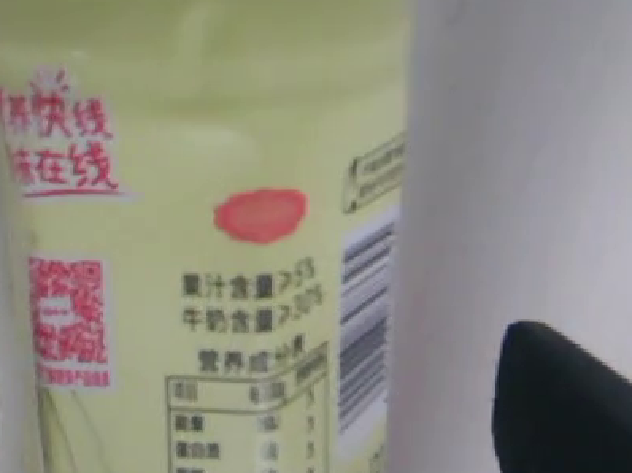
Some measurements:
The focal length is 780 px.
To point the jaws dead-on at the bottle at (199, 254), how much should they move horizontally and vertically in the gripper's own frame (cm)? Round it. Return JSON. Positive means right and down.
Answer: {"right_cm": -1, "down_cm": -3}
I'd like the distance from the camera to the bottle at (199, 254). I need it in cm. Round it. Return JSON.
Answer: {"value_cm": 10}
